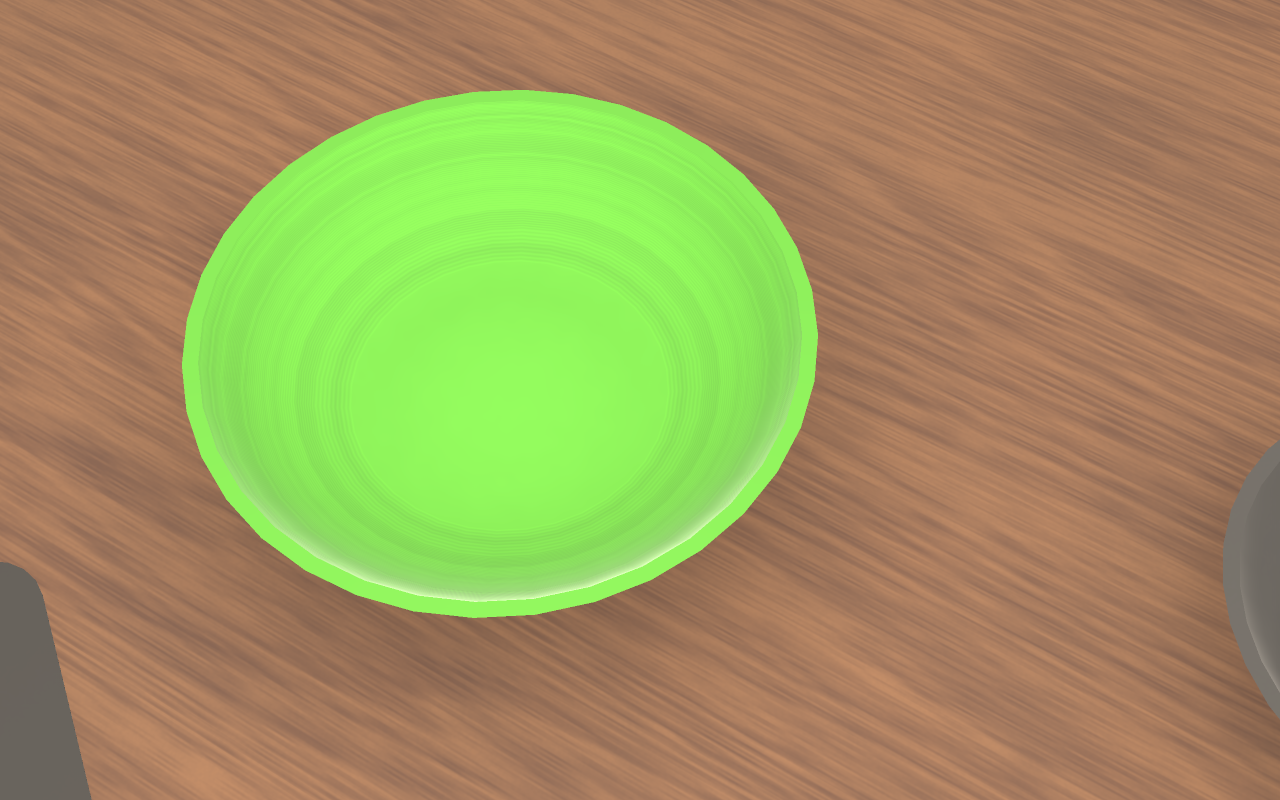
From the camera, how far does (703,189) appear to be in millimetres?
334

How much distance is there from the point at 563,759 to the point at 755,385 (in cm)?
8.0

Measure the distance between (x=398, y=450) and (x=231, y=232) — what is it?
0.178ft

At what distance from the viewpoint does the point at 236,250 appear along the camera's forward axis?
321 mm

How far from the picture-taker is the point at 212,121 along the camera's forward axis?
0.372 meters

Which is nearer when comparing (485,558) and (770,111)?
(485,558)

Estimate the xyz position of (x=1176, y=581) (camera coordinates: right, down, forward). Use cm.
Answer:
(10.2, 3.5, 31.0)

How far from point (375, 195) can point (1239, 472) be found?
184 mm

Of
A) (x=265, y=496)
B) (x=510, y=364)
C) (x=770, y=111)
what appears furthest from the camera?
(x=770, y=111)

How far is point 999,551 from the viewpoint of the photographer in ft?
1.029

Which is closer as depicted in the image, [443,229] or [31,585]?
[31,585]

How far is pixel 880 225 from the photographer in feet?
1.166

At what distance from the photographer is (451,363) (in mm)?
332

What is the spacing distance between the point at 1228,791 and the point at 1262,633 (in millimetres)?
29

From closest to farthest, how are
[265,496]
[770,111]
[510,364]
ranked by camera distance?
1. [265,496]
2. [510,364]
3. [770,111]

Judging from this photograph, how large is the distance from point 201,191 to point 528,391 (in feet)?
0.305

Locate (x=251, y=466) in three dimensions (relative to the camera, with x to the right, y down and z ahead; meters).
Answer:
(-0.072, 0.012, 0.303)

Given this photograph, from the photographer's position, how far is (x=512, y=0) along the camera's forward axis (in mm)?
392

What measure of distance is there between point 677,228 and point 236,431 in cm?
9.9

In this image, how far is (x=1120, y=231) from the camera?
354 millimetres

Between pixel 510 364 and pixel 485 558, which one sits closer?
pixel 485 558

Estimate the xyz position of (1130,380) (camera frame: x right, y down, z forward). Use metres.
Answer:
(0.101, -0.004, 0.334)

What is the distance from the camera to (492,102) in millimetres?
340
